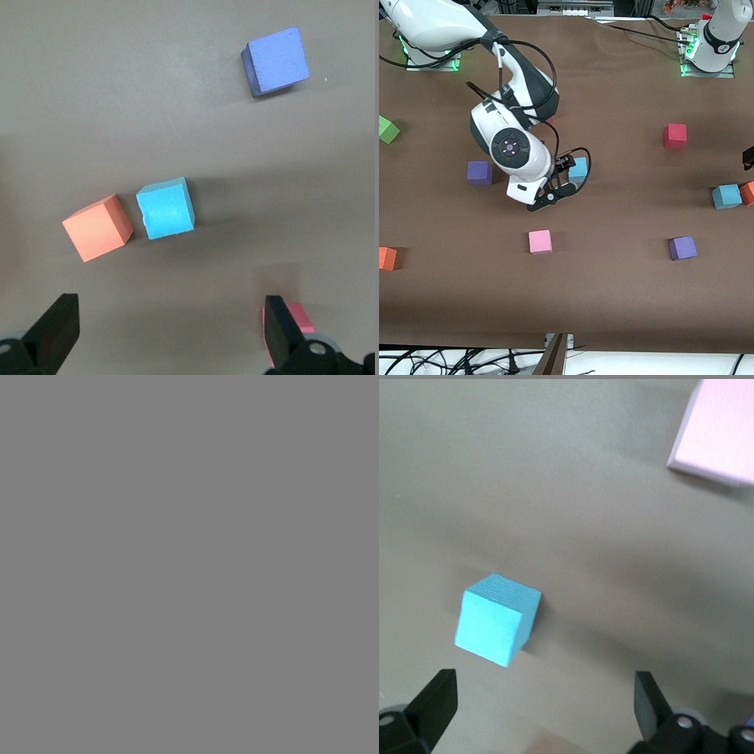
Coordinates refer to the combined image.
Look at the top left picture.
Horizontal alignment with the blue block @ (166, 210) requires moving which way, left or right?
left
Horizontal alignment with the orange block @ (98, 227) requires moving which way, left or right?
left
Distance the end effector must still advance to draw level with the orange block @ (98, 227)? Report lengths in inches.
about 9.0 in
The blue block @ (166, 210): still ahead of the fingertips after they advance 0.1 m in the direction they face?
yes
